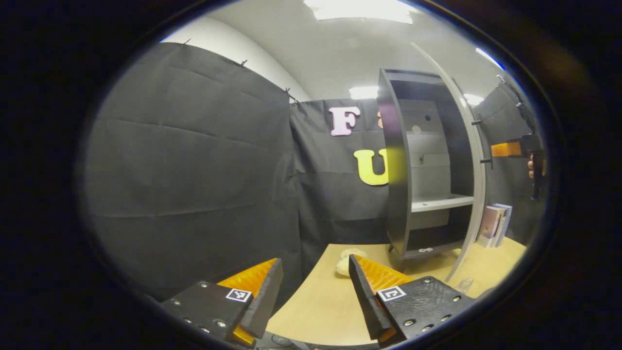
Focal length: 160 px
Operator: distance camera point <420, 272>
Report lengths in centimeters.
Robot: 38.6 centimeters.
Operator: Depth reading at point <191, 202>, in centimeters?
Robot: 47.6 centimeters.
Operator: what depth is point <288, 142> at
Report lengths in centimeters.
Robot: 117.9 centimeters.
Operator: From where this photo was taken, how far away is point <351, 286>, in centimeters?
Robot: 42.3 centimeters.
